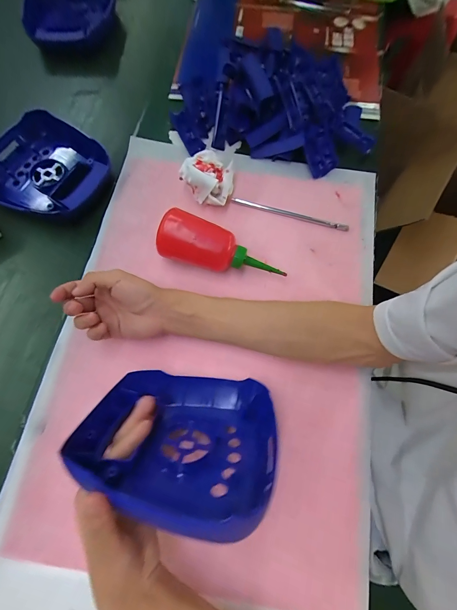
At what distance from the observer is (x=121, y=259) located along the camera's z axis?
40.8cm

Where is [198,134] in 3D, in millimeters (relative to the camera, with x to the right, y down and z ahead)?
(-49, -273, 459)

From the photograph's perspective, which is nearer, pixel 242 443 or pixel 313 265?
pixel 242 443

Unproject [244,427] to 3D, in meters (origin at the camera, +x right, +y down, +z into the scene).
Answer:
(0.017, 0.130, 0.304)

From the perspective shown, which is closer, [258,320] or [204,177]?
[258,320]

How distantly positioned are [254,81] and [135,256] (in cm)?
33.0

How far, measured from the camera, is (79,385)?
1.183 ft

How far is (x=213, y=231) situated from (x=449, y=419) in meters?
0.342

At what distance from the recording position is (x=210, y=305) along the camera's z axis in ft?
1.121

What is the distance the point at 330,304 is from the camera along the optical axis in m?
0.330

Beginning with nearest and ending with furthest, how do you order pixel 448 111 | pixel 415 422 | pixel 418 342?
pixel 418 342
pixel 415 422
pixel 448 111

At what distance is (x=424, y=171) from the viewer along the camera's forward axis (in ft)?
3.736

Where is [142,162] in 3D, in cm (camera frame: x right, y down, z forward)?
(-13.8, -22.9, 46.0)

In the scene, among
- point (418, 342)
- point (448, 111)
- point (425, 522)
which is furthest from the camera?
point (448, 111)

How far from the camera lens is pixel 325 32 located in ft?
1.778

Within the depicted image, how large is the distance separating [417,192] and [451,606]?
4.528ft

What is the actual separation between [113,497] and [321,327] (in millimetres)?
244

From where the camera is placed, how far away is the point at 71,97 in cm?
51.9

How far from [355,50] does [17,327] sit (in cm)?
77.3

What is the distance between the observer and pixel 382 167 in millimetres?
1105

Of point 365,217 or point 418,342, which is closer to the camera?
point 418,342

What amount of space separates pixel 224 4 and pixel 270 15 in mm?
90

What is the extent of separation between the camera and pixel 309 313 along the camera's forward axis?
323mm
